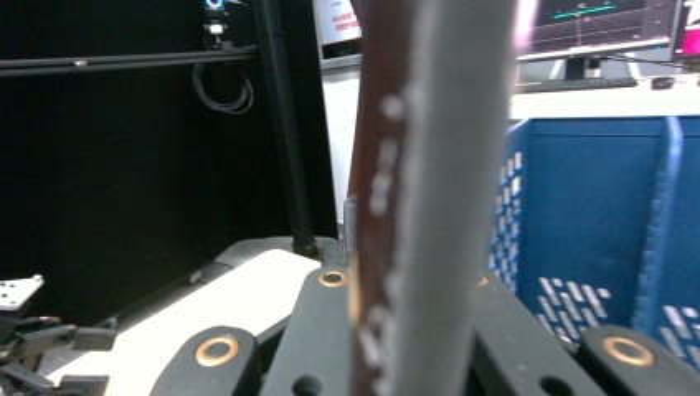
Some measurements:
Question: Depth of the spot at pixel (586, 33) from the viewer? Use cm.
Answer: It's roughly 144 centimetres from the lens.

Question: Depth of the blue rack at (595, 223) from the viewer? Use cm.
Answer: It's roughly 27 centimetres from the lens.

Question: Depth of the spot at pixel (55, 292) from the viewer? Use cm.
Answer: It's roughly 120 centimetres from the lens.

Question: Depth of the spot at pixel (35, 73) from the viewer? Use cm.
Answer: It's roughly 97 centimetres from the lens.

